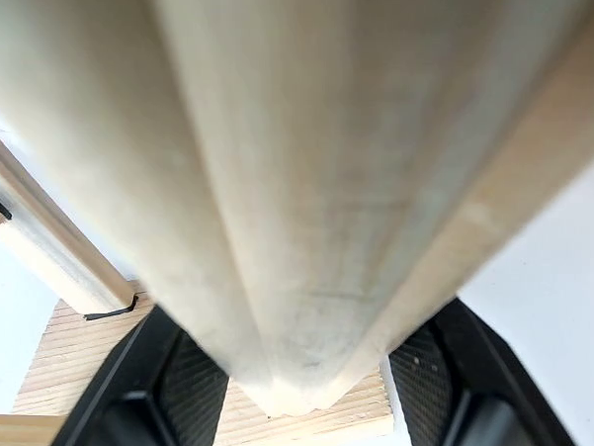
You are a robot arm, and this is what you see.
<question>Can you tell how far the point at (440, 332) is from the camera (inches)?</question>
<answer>2.3 inches.</answer>
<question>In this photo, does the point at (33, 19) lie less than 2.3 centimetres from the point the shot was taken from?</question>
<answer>Nope.</answer>
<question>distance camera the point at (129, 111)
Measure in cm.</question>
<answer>4.8 centimetres.</answer>
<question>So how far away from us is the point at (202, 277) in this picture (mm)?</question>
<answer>55 millimetres.</answer>
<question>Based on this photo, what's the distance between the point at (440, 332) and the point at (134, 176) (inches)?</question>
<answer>2.5 inches.</answer>
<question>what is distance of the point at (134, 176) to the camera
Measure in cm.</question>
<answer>5.0 centimetres.</answer>
